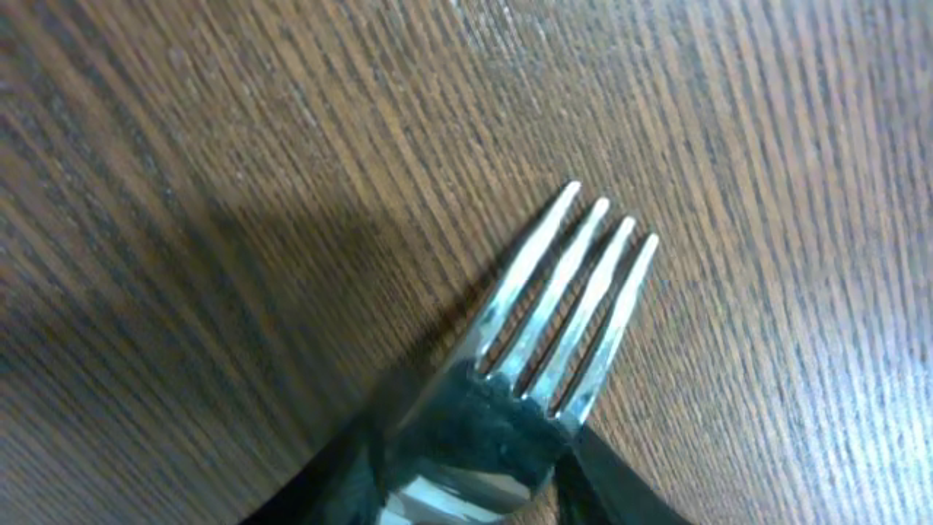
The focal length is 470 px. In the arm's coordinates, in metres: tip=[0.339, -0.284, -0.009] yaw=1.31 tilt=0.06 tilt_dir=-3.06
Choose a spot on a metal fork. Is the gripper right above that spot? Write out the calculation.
Metal fork: pixel (477, 442)
Where the gripper would land: (461, 434)
Offset right in the image ≈ 0.003 m
Offset up in the image ≈ 0.009 m
Image right, in the arm's axes = (cos(yaw), sin(yaw)) = (cos(1.31), sin(1.31)) = (0.258, 0.966)
Image up, in the arm's axes = (-sin(yaw), cos(yaw)) = (-0.966, 0.258)
Move = offset right × image right + offset up × image up = 0.003 × (0.258, 0.966) + 0.009 × (-0.966, 0.258) = (-0.008, 0.005) m
New position = tip + move = (0.339, -0.284) + (-0.008, 0.005) = (0.331, -0.279) m
Length of the move = √((-0.008)² + 0.005²) = 0.009 m
Lined up (within 0.02 m)? 0.009 < 0.02, so yes
